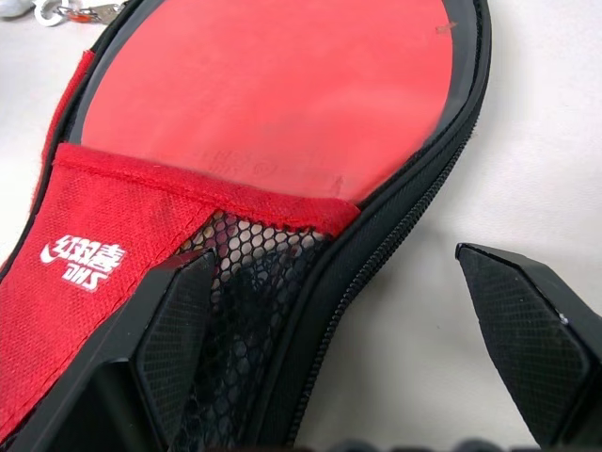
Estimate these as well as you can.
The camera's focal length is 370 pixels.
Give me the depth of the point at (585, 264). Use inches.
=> 4.4 in
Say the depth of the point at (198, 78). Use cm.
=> 14.8 cm
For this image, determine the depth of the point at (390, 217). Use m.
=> 0.104 m
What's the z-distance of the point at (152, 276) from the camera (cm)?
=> 7.6 cm
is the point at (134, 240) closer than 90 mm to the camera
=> no
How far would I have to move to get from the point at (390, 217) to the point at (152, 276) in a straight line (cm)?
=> 6.4 cm
